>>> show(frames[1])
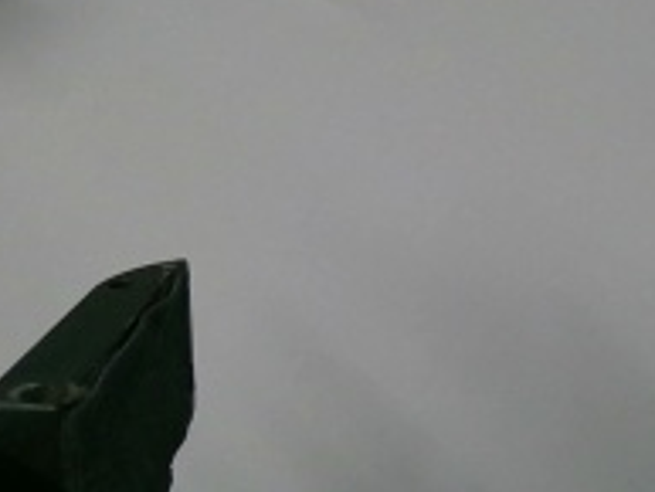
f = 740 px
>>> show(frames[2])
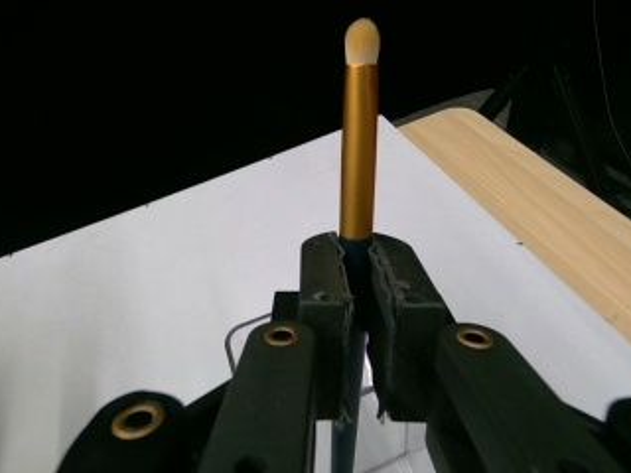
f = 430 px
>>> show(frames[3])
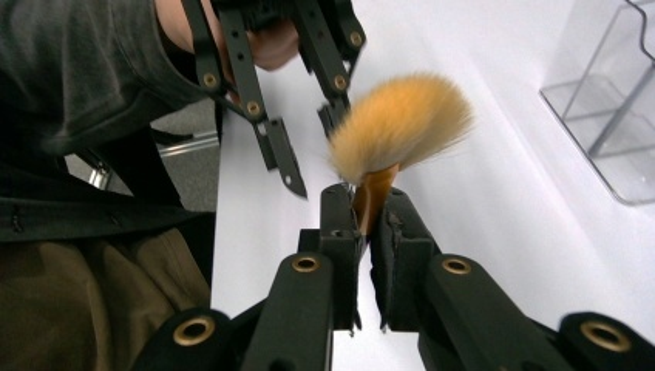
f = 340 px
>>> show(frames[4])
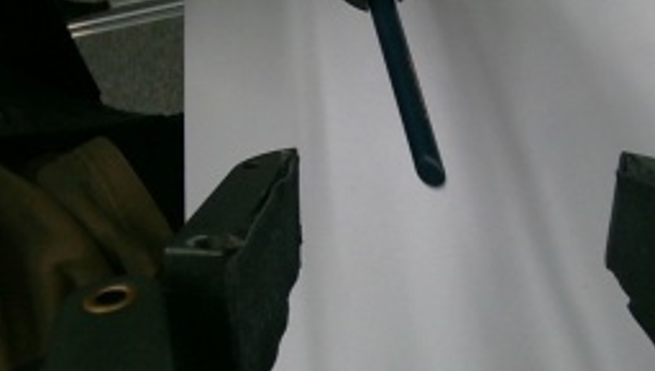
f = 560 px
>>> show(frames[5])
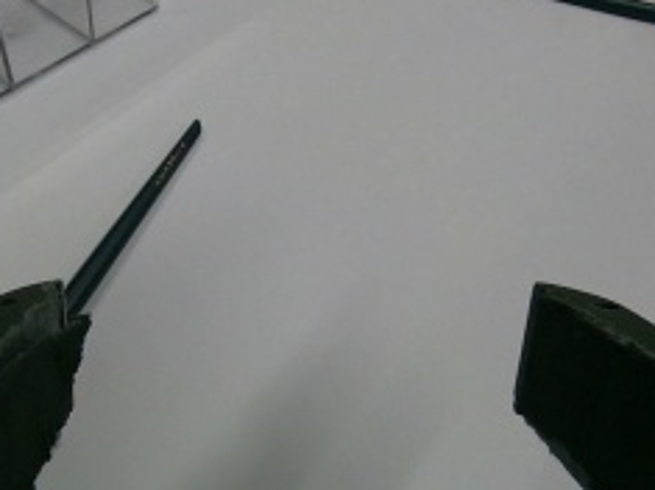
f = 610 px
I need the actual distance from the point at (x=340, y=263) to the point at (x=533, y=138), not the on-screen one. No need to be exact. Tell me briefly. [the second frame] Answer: Around 149 cm.
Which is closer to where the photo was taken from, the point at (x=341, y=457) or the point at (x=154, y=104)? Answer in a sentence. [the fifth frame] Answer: The point at (x=341, y=457) is in front.
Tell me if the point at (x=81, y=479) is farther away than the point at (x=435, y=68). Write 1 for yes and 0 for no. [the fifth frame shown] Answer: 0
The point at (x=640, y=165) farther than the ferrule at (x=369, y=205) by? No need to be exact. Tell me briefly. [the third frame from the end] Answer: 12 cm behind.
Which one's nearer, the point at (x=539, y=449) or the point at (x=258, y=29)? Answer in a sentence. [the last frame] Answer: The point at (x=539, y=449) is nearer the lens.
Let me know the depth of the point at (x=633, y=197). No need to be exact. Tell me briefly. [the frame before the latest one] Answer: Around 8 cm.
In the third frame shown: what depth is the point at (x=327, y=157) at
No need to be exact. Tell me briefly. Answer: About 30 cm from the camera.
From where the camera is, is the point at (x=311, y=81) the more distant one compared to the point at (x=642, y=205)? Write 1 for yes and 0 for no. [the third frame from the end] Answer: 1
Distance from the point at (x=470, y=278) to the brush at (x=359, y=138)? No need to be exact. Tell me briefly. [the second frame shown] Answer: Estimated: 23 cm.
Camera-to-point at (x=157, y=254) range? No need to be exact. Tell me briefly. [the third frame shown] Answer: About 38 cm.
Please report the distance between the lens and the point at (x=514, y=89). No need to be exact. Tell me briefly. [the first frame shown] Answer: Somewhere near 24 cm.
